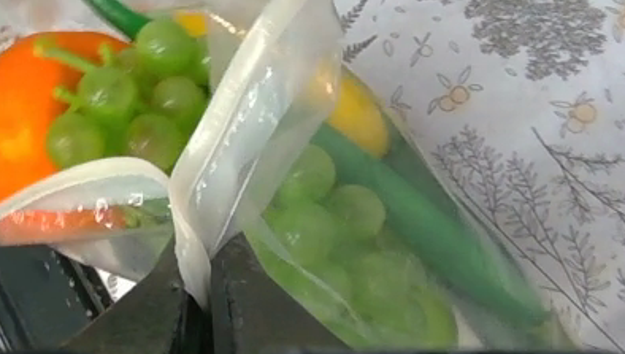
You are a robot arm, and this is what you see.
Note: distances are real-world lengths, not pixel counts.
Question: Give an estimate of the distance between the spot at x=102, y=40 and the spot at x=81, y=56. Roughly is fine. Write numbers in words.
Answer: one centimetre

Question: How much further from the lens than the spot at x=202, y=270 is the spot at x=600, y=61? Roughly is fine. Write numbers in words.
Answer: twenty-six centimetres

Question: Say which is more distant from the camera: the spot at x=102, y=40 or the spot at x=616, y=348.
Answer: the spot at x=616, y=348

